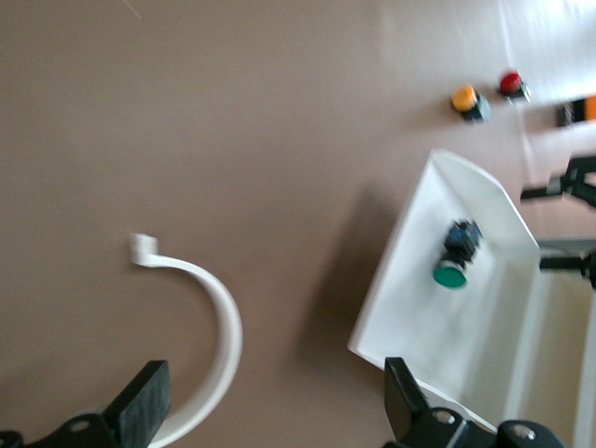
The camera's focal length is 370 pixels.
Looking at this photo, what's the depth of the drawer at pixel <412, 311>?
Roughly 0.41 m from the viewpoint.

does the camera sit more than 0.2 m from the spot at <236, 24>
Yes.

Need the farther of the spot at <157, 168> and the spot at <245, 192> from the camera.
The spot at <245, 192> is the more distant one.

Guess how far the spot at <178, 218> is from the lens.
Maybe 0.34 m.

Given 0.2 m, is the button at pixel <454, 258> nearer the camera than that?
No.

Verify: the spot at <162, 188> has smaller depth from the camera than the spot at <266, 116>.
Yes.

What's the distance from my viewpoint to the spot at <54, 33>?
I'd estimate 0.28 m.

